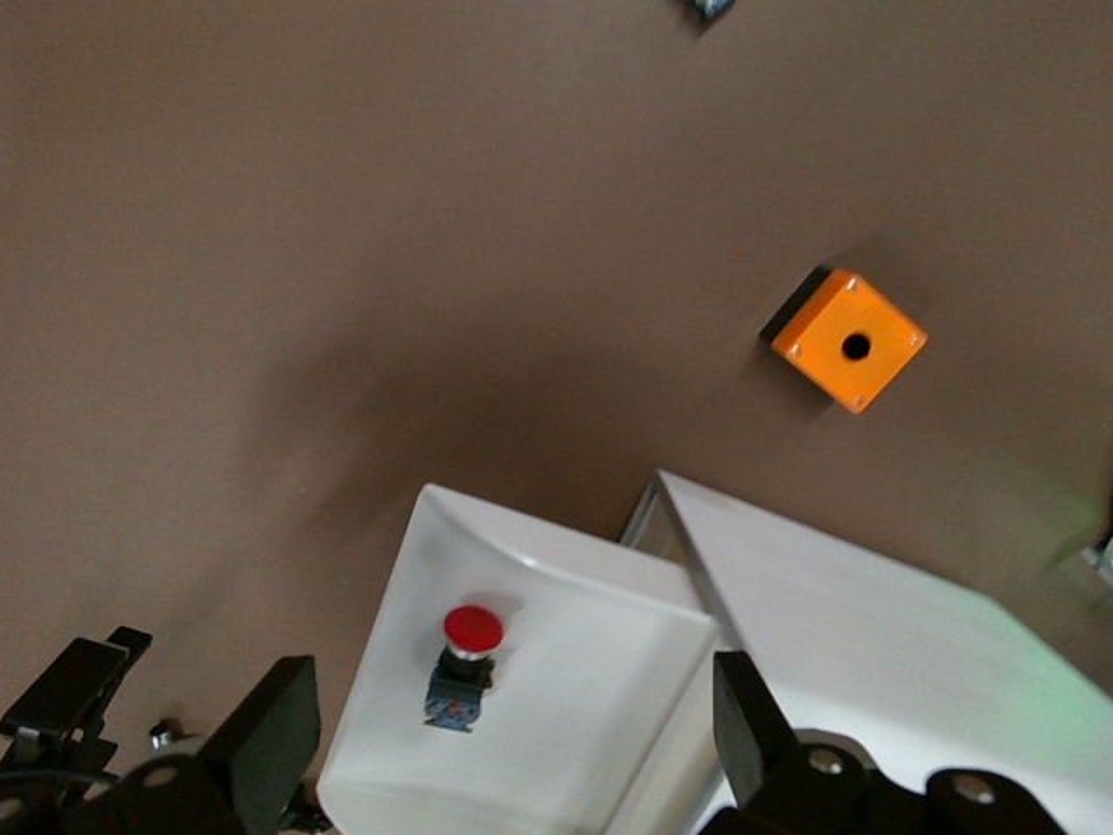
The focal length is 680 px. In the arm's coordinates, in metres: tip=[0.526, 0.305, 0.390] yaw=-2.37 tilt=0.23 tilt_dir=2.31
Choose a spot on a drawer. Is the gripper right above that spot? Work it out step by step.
Drawer: at (574, 731)
Going straight down, the gripper lands at: (544, 325)
Gap right in the image ≈ 0.019 m
Gap up in the image ≈ -0.247 m
Image right, in the arm's axes = (cos(yaw), sin(yaw)) = (cos(-2.37), sin(-2.37)) = (-0.717, -0.697)
Image up, in the arm's axes = (-sin(yaw), cos(yaw)) = (0.697, -0.717)
Move = gap right * image right + gap up * image up = 0.019 * (-0.717, -0.697) + (-0.247) * (0.697, -0.717) = (-0.186, 0.164) m
Goal = tip + move = (0.526, 0.305) + (-0.186, 0.164) = (0.340, 0.469) m
Distance to move = sqrt((-0.186)^2 + 0.164^2) = 0.248 m
Lined up (within 0.02 m)? 0.248 >= 0.02, so no
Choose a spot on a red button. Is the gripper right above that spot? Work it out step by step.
Red button: at (470, 647)
Going straight down, the gripper lands at: (544, 325)
Gap right in the image ≈ -0.045 m
Gap up in the image ≈ -0.158 m
Image right, in the arm's axes = (cos(yaw), sin(yaw)) = (cos(-2.37), sin(-2.37)) = (-0.717, -0.697)
Image up, in the arm's axes = (-sin(yaw), cos(yaw)) = (0.697, -0.717)
Move = gap right * image right + gap up * image up = -0.045 * (-0.717, -0.697) + (-0.158) * (0.697, -0.717) = (-0.078, 0.145) m
Goal = tip + move = (0.526, 0.305) + (-0.078, 0.145) = (0.448, 0.450) m
Distance to move = sqrt((-0.078)^2 + 0.145^2) = 0.165 m
Lined up (within 0.02 m)? 0.165 >= 0.02, so no
